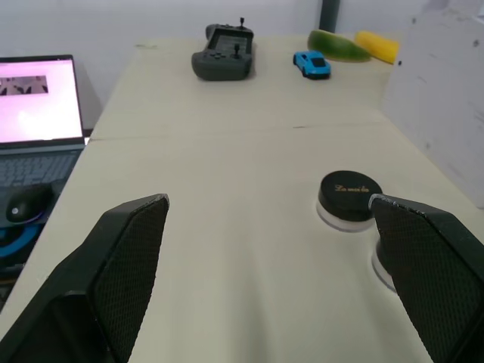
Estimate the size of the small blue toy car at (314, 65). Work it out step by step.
True span ≈ 5.6 cm
Opposite edges: (296, 65), (330, 65)
Span in the image = 330 − 296 = 34 px
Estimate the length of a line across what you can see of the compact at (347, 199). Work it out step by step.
True span ≈ 5.5 cm
Opposite edges: (340, 230), (355, 171)
Span in the image = √((355 − 340)² + (230 − 171)²) = 61 px
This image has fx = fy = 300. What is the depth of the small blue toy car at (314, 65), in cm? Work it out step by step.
Distance = focal length × true span / span in the image = 300 × 5.6 / 34 = 49.4 cm
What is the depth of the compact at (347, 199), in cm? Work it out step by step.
Distance = focal length × true span / span in the image = 300 × 5.5 / 61 = 27.0 cm
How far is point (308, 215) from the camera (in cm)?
26.8
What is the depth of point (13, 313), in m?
0.200
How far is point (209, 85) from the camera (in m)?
0.474
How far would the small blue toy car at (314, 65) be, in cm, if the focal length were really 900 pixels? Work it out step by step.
Distance = focal length × true span / span in the image = 900 × 5.6 / 34 = 148.2 cm
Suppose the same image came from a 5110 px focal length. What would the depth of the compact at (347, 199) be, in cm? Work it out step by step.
Distance = focal length × true span / span in the image = 5110 × 5.5 / 61 = 460.7 cm
